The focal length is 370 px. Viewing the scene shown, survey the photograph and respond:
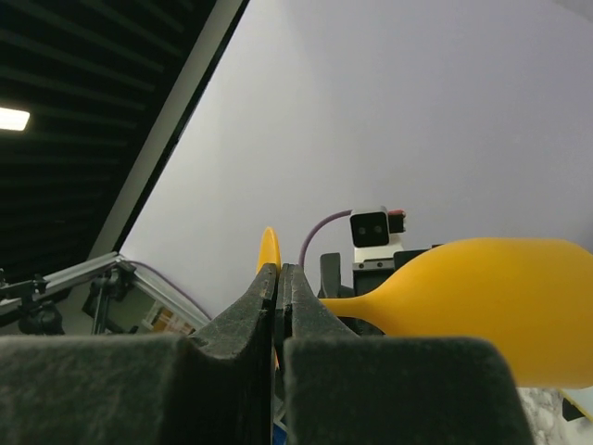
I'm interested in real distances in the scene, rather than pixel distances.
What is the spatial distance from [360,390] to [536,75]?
90.7 cm

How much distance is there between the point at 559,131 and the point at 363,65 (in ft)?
1.40

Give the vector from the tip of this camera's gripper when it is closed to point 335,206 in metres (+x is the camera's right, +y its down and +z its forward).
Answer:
(0.096, -0.061, 0.719)

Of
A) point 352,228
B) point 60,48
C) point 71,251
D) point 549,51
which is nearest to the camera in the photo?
point 352,228

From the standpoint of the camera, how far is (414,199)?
827 mm

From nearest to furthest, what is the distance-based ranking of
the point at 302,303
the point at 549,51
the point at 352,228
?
the point at 302,303 < the point at 352,228 < the point at 549,51

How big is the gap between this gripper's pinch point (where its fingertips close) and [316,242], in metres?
0.74

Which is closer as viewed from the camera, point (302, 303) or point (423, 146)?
point (302, 303)

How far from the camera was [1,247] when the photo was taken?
8.015ft

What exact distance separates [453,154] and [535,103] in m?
0.18

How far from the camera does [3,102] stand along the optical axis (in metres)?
1.90

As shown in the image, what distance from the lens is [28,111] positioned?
6.688 feet

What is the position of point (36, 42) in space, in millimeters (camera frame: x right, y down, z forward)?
(-1334, -927, 1838)

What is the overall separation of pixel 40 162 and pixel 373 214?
2612 millimetres

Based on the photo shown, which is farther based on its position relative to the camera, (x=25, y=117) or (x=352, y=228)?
(x=25, y=117)

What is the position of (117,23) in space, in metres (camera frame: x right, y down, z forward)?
(-1.074, -1.189, 2.138)

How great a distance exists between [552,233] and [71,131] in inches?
105.58

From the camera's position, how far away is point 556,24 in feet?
2.33

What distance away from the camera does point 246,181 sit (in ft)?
2.98

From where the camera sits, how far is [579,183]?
750 millimetres

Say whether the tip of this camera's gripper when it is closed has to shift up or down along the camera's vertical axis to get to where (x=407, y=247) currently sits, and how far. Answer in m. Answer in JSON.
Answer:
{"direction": "down", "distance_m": 0.035}

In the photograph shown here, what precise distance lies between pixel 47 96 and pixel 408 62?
2.19m

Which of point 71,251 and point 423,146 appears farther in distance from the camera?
point 71,251

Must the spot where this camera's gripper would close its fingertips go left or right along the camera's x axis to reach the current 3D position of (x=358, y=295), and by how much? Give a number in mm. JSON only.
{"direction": "right", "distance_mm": 71}

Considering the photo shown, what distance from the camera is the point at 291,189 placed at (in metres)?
0.89

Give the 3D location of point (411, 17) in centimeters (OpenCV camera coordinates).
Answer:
(24.0, -43.8, 76.5)

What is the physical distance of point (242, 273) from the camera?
0.95m
